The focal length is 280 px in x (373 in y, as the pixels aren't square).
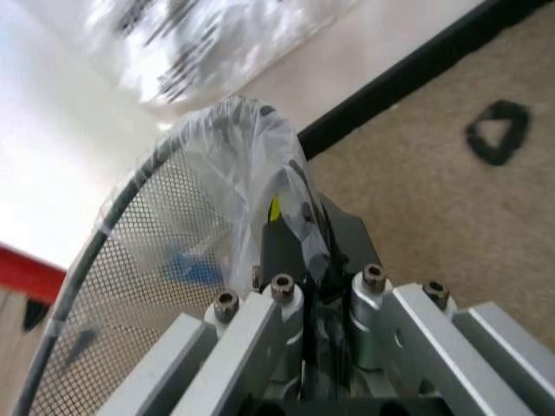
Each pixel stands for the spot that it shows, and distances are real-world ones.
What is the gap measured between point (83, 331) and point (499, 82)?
503mm

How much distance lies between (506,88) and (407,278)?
225 mm

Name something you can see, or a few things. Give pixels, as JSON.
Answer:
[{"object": "bag", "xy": [252, 157]}, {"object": "mesh", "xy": [147, 251]}]

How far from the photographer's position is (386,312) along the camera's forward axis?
3.29 inches

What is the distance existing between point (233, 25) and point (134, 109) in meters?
0.23

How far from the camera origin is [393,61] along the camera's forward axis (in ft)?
1.35

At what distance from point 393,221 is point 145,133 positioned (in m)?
0.42

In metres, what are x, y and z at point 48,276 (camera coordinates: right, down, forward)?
(-0.666, 0.143, 0.815)

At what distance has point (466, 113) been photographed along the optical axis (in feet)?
1.25

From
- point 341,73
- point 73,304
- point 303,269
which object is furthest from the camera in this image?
point 341,73

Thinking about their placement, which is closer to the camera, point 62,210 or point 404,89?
point 404,89

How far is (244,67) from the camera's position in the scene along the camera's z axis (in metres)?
0.34

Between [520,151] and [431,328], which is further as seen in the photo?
[520,151]

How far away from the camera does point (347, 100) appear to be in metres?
0.45

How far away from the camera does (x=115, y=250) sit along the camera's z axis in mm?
212

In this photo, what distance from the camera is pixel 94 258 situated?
20.5 cm

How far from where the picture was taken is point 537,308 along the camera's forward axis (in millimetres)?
278

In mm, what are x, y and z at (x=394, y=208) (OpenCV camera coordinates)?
(169, -3, 402)
